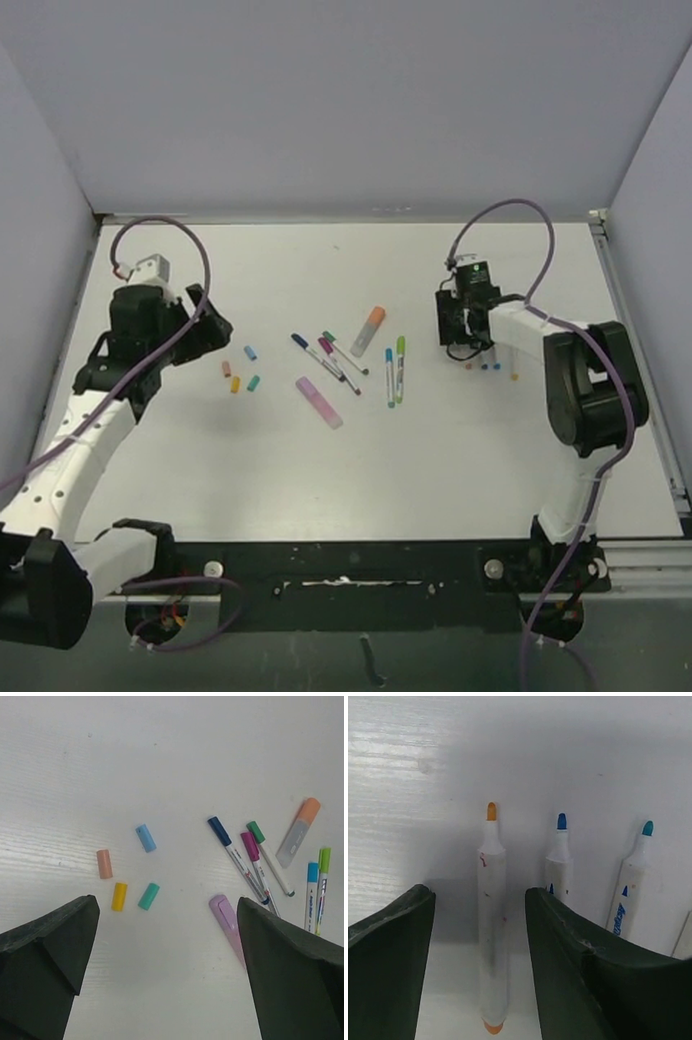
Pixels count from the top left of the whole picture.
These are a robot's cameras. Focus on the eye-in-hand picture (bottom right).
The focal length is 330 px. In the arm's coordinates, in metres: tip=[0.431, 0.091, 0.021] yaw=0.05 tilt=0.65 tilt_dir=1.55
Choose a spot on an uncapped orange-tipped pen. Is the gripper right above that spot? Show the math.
Uncapped orange-tipped pen: at (492, 921)
Where the gripper would land: (478, 890)
Offset right in the image ≈ 0.006 m
Offset up in the image ≈ -0.015 m
Image right, in the arm's axes = (cos(yaw), sin(yaw)) = (cos(0.05), sin(0.05)) = (0.999, 0.050)
Image up, in the arm's axes = (-sin(yaw), cos(yaw)) = (-0.050, 0.999)
Move = offset right · image right + offset up · image up = 0.006 · (0.999, 0.050) + (-0.015) · (-0.050, 0.999) = (0.007, -0.015) m
Goal = tip + move = (0.431, 0.091) + (0.007, -0.015) = (0.438, 0.076) m
Distance to move = √(0.007² + (-0.015)²) = 0.017 m
Lined up (within 0.02 m)? 0.017 < 0.02, so yes
